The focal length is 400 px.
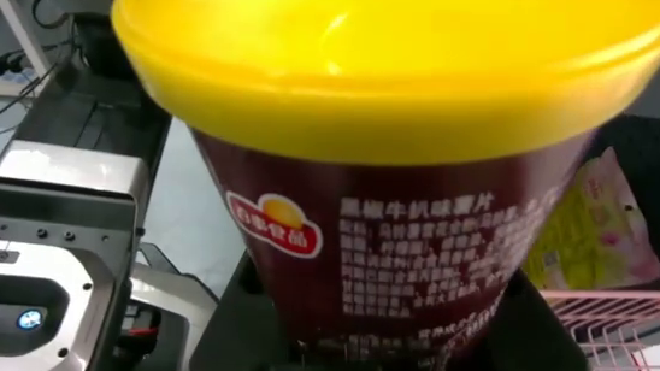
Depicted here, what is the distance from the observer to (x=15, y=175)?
1.319 feet

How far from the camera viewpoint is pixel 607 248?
421 mm

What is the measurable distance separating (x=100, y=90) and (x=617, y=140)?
62.3 centimetres

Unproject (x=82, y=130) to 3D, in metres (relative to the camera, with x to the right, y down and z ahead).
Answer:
(-0.279, -0.062, 0.450)

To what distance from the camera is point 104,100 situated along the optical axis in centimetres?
47.5

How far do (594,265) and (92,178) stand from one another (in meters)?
0.546

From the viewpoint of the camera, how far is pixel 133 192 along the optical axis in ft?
1.424

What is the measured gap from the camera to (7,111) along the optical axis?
4.077ft

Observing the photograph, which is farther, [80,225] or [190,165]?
[190,165]

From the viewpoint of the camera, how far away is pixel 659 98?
0.615ft

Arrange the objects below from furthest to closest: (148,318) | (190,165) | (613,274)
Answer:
(190,165), (148,318), (613,274)

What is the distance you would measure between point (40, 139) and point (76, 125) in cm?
3.7

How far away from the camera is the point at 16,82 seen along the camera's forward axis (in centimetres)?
126.8

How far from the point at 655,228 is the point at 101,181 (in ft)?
1.928

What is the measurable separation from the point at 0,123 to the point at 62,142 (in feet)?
3.509

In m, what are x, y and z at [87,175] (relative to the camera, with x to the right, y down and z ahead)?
(-0.258, -0.011, 0.424)

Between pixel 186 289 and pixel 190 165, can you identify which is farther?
pixel 190 165

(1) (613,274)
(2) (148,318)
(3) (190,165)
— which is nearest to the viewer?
(1) (613,274)

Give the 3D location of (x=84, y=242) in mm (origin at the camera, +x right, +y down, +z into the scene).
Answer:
(-252, 59, 408)

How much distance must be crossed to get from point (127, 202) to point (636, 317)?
20.66 inches

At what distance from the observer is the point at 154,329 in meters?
0.716

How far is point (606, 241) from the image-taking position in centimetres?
42.5

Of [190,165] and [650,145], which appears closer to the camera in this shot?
[650,145]
